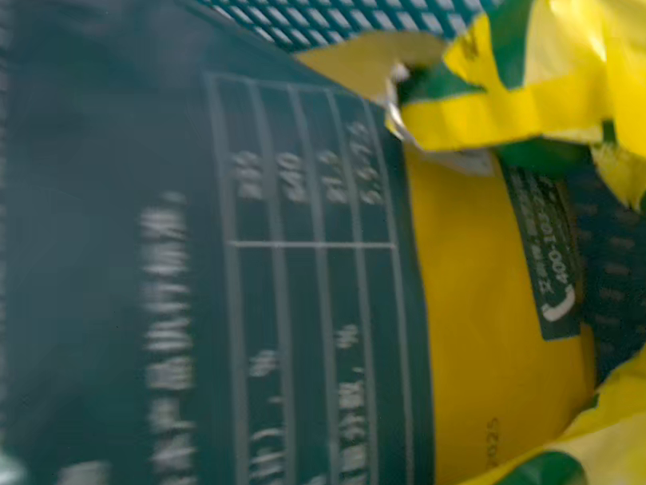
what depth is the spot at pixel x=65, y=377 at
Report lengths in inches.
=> Approximately 3.5 in
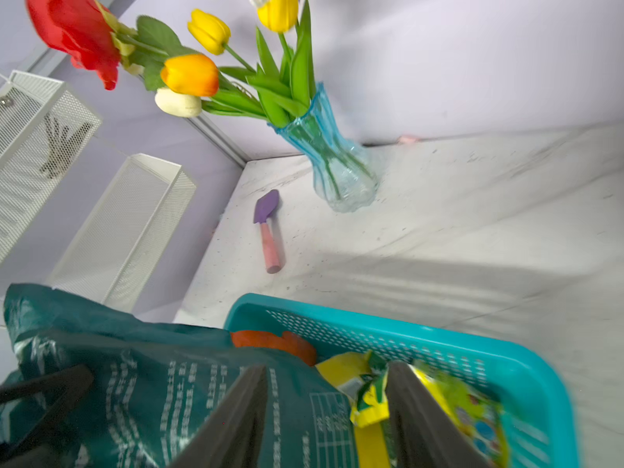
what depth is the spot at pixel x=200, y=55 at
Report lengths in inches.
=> Approximately 9.4 in
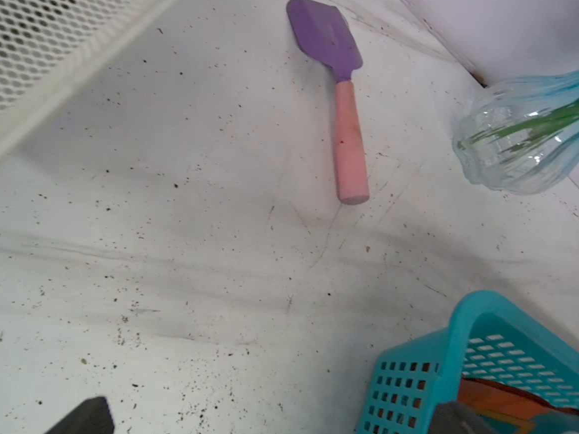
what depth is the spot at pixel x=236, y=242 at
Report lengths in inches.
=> Approximately 10.2 in
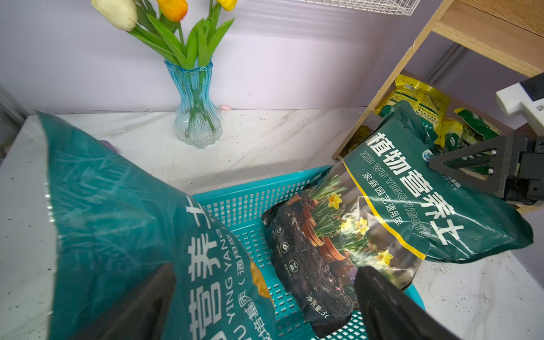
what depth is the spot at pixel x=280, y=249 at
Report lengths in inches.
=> Approximately 13.1 in
